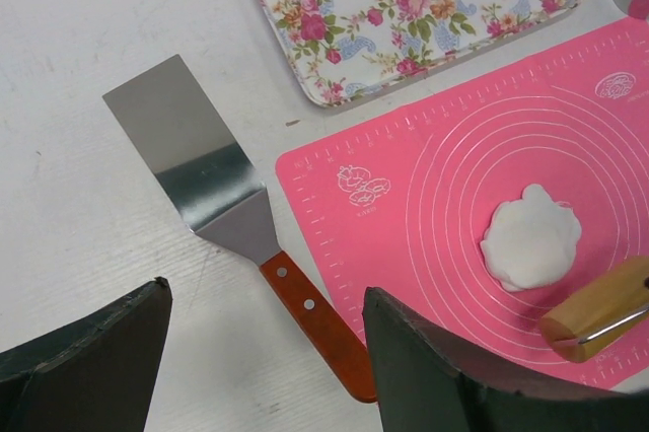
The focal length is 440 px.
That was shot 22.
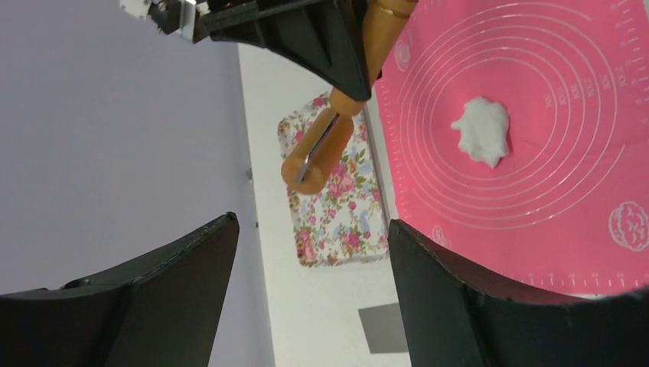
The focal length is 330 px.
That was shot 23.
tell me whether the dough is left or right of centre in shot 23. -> right
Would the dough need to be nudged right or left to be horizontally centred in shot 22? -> left
